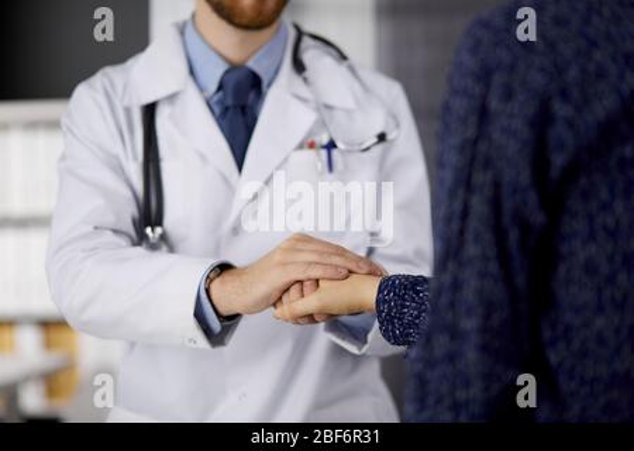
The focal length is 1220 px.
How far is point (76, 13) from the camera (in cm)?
155.3
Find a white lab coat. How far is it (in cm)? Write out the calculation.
Location: (207, 237)
Opposite edges: (100, 71), (328, 420)
Span in pixels = √((328 − 100)² + (420 − 71)²) = 417 px
Real span ≈ 52.6 cm
Distance = focal length × real span ÷ span in pixels = 1220 × 52.6 ÷ 417 = 153.9 cm
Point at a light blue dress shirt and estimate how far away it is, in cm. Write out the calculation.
Location: (212, 93)
Opposite edges: (192, 20), (338, 330)
Span in pixels = √((338 − 192)² + (330 − 20)²) = 343 px
Real span ≈ 44.4 cm
Distance = focal length × real span ÷ span in pixels = 1220 × 44.4 ÷ 343 = 157.9 cm
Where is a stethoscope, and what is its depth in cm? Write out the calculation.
Location: (334, 143)
Opposite edges: (143, 193), (368, 86)
Span in pixels = √((368 − 143)² + (193 − 86)²) = 249 px
Real span ≈ 31.2 cm
Distance = focal length × real span ÷ span in pixels = 1220 × 31.2 ÷ 249 = 152.9 cm
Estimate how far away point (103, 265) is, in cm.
150.7
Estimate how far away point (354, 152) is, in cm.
155.6
